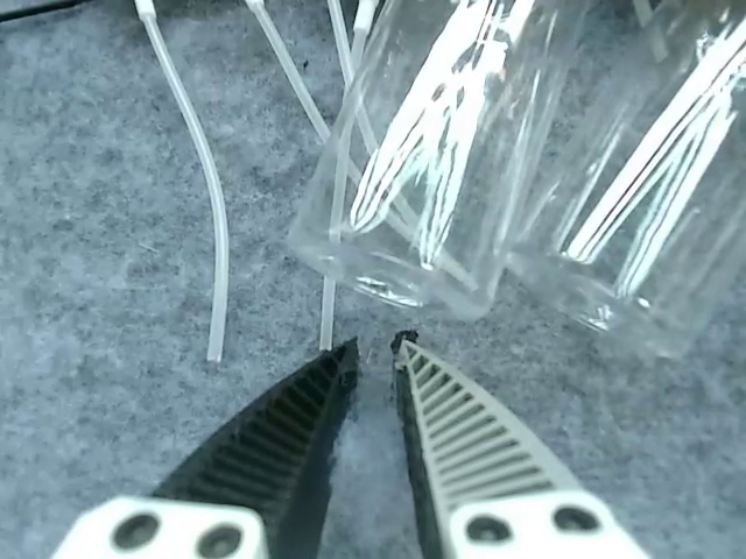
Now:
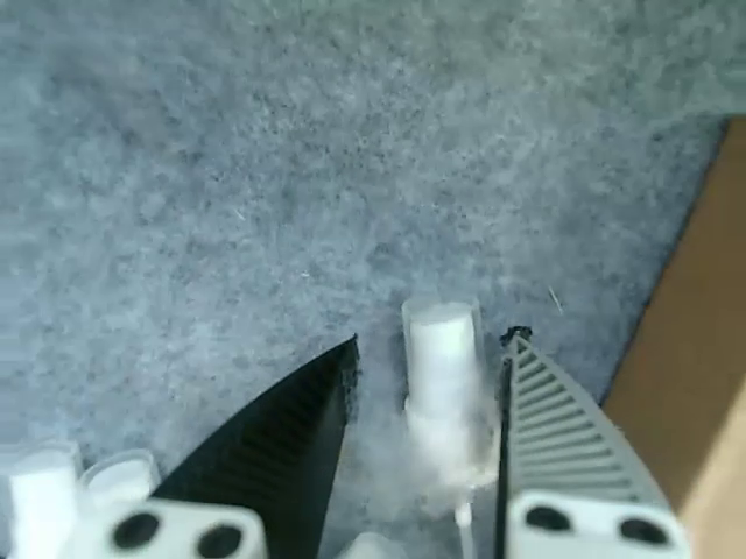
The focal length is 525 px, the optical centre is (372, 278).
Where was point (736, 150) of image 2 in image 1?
out of view
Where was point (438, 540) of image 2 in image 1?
out of view
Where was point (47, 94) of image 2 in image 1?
out of view
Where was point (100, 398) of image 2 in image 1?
out of view
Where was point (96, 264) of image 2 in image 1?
out of view
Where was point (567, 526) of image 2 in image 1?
on the gripper
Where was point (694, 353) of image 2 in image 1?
out of view
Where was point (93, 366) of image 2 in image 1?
out of view
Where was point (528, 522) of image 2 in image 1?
on the gripper
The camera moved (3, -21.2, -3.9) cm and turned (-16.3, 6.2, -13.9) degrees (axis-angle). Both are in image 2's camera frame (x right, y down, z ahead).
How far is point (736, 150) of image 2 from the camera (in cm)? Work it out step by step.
In image 1: out of view, so can't triangulate
Depth ≈ 11.0 cm
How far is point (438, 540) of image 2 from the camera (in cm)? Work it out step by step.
In image 1: out of view, so can't triangulate
Depth ≈ 14.4 cm
